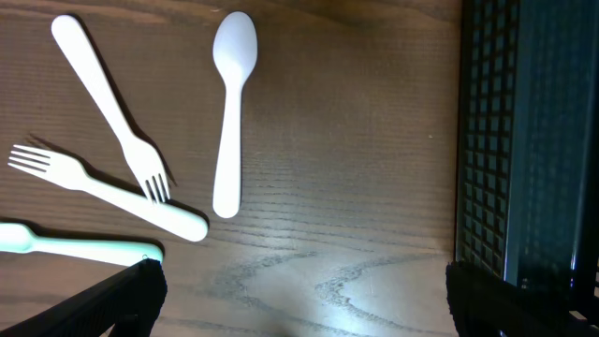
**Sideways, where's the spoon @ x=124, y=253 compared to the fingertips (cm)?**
left 14.9

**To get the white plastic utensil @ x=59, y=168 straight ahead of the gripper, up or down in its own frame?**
down

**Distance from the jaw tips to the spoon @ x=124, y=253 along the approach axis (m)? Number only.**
0.125

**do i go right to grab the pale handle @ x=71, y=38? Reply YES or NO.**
NO

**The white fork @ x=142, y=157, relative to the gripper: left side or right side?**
left

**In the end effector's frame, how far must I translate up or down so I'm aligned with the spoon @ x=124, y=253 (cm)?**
down 10.3

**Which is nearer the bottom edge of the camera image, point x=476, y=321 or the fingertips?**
point x=476, y=321

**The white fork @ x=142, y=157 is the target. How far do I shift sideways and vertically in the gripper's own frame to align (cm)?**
left 12.6, down 2.6

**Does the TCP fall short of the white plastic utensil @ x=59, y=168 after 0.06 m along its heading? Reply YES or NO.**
YES

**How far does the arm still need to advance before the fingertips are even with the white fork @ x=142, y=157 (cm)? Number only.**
15.0

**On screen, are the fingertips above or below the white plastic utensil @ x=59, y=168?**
below

